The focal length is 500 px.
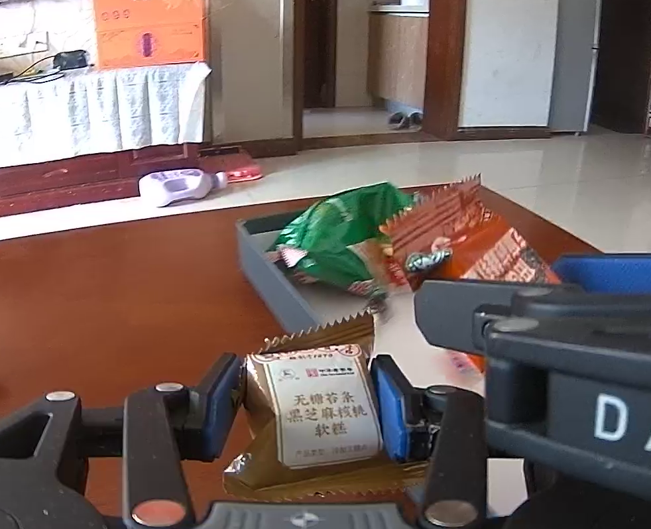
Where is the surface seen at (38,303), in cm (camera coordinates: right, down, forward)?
(-22.6, 3.2, 34.6)

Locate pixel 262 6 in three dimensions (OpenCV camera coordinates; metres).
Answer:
(-0.287, -1.213, 2.113)

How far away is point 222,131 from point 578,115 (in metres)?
2.701

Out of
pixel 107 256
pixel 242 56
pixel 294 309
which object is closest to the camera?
pixel 294 309

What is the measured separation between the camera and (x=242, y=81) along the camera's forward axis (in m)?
2.245

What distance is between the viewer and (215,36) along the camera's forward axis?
2096 millimetres

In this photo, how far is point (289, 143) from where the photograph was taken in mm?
2465

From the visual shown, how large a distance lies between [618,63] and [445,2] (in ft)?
8.379

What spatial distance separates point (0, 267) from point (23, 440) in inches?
15.54

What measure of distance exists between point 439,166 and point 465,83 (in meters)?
0.769

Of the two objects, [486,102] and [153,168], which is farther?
[486,102]

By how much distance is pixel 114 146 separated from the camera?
1760mm

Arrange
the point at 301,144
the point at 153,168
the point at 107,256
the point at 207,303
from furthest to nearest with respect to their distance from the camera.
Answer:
the point at 301,144 > the point at 153,168 > the point at 107,256 > the point at 207,303

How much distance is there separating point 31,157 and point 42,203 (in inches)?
7.83

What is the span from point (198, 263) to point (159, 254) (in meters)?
0.041

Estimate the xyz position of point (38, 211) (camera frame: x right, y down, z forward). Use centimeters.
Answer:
(-114.1, -20.5, 174.4)

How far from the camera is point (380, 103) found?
386.3cm

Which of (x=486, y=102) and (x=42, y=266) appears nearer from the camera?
(x=42, y=266)

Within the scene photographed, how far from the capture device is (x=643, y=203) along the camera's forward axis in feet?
6.872

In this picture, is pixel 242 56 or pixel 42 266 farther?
pixel 242 56

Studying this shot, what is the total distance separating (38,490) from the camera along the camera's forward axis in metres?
0.062

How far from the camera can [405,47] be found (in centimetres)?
327.9

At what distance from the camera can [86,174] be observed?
69.92 inches
